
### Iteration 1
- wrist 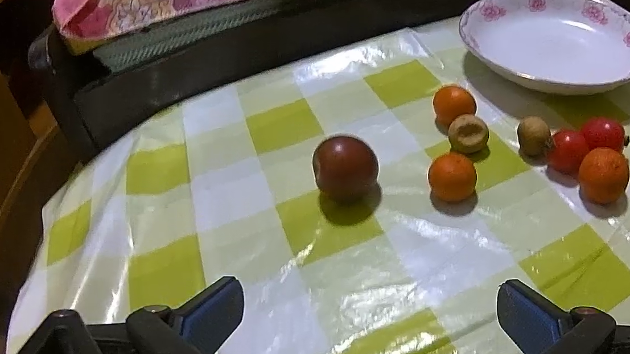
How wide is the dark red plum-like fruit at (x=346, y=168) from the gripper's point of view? 4.0 cm.

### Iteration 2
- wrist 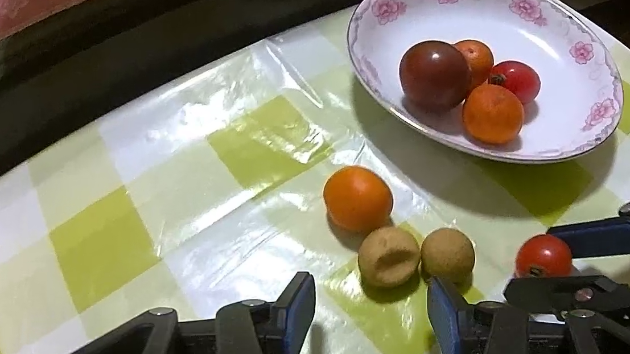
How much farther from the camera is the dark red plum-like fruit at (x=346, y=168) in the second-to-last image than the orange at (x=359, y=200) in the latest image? 6.0 cm.
